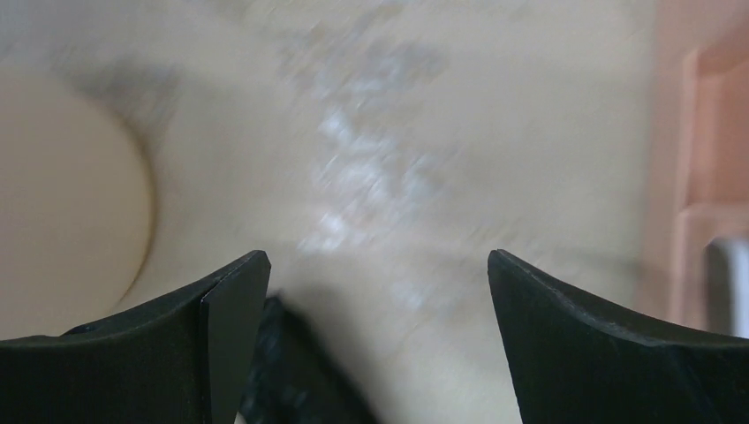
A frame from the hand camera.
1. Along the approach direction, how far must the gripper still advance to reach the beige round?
8.2 centimetres
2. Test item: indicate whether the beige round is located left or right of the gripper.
Left
